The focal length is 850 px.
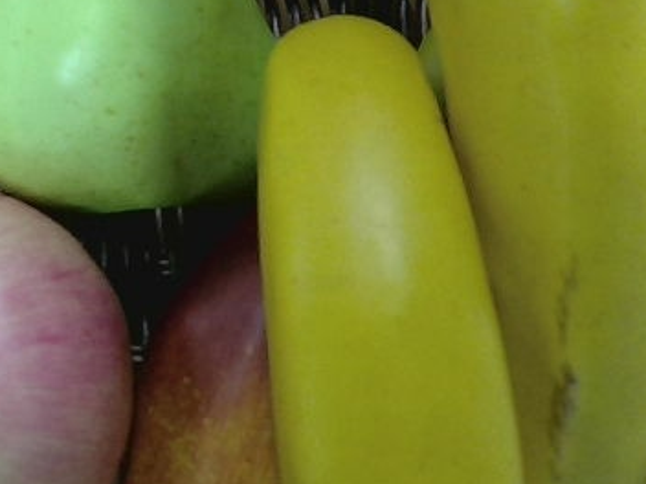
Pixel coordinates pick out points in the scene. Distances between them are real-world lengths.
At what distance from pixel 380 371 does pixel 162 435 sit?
0.196 feet

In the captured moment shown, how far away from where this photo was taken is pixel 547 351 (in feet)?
0.461

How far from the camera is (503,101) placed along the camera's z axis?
136 mm

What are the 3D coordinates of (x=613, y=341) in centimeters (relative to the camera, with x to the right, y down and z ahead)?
(4.6, 1.6, 13.9)

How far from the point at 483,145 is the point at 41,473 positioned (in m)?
0.095

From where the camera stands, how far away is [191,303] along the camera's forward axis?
0.583 feet

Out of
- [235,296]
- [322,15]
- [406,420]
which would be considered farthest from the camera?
[322,15]

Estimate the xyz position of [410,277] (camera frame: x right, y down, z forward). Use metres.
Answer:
(0.013, 0.005, 0.131)

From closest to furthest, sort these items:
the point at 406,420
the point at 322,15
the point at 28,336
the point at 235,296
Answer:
the point at 406,420 → the point at 28,336 → the point at 235,296 → the point at 322,15

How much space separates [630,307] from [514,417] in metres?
0.025

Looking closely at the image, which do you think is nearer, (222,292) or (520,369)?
(520,369)

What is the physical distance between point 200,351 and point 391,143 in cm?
6.1

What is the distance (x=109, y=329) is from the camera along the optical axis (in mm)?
166

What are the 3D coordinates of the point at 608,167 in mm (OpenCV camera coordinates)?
(44, -11, 131)

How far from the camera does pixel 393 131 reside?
0.139 m

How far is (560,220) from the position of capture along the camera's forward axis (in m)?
0.134

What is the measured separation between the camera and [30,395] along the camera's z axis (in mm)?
149

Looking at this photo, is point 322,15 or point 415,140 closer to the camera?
point 415,140

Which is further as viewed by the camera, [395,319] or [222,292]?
[222,292]

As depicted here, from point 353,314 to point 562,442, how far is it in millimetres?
44

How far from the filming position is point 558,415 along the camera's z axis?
143 mm

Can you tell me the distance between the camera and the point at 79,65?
0.160 meters

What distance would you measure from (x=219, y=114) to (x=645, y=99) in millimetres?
85
